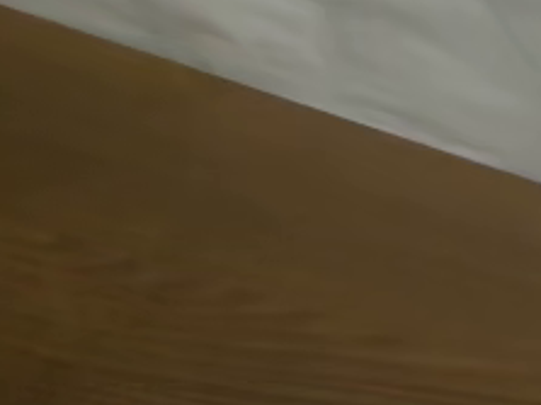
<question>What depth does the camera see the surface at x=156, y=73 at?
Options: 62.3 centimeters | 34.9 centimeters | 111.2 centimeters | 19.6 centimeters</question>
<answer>62.3 centimeters</answer>
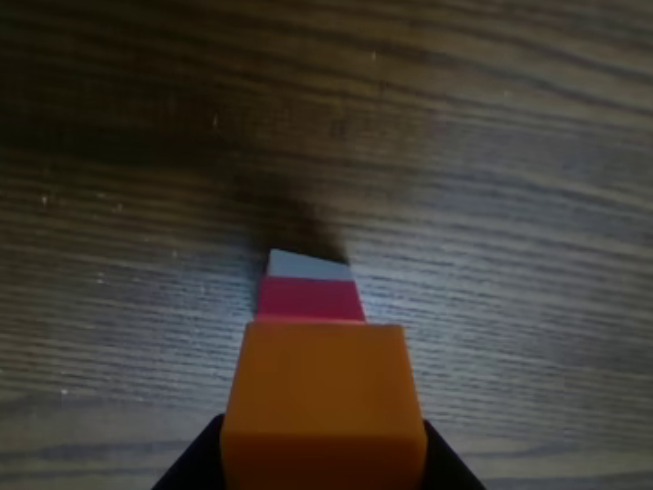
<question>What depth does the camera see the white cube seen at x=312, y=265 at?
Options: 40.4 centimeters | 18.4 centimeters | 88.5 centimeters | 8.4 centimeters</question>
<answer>18.4 centimeters</answer>
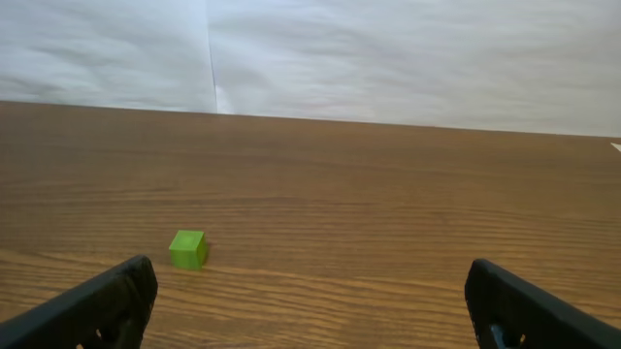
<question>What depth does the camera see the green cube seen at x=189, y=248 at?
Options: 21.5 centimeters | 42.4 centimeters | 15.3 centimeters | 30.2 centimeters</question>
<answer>30.2 centimeters</answer>
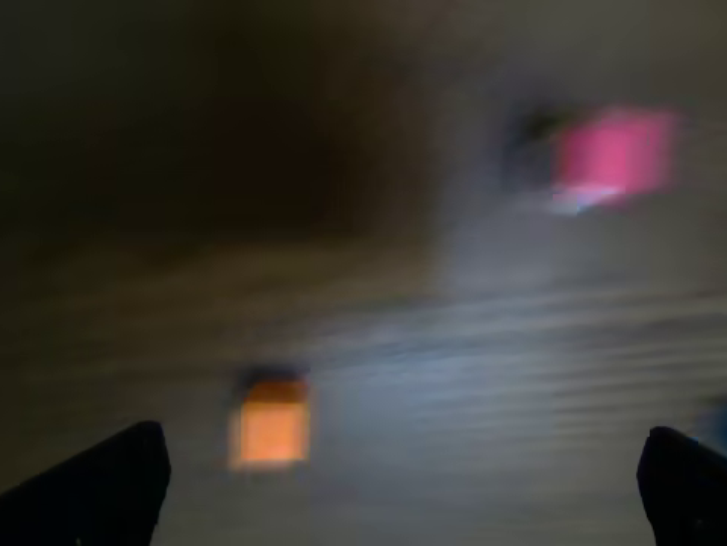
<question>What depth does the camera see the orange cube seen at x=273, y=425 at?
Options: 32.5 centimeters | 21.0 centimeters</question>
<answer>21.0 centimeters</answer>
